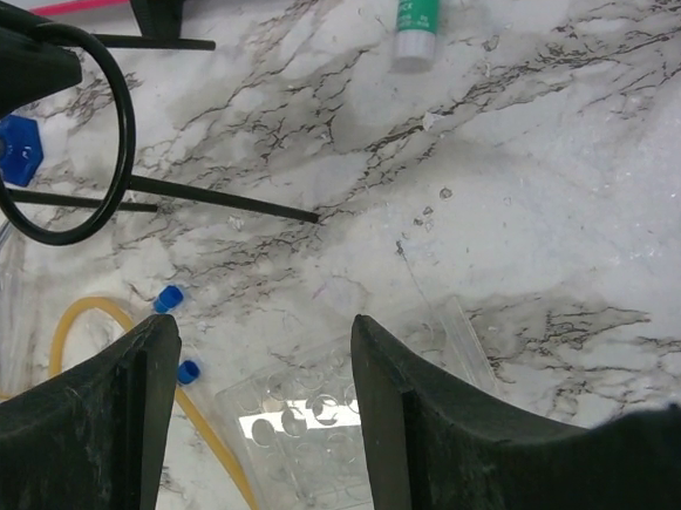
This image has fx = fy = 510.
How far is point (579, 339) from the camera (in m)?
0.227
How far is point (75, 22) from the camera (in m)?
0.354
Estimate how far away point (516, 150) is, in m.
0.235
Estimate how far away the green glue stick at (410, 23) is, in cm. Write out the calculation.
Real span ~ 1.8 cm
Endpoints: (396, 22), (436, 25)
Span in the image = sqrt((436 - 396)**2 + (25 - 22)**2) = 40 px
Distance = focal length * real span / span in the image = 510 * 1.8 / 40 = 22.9 cm
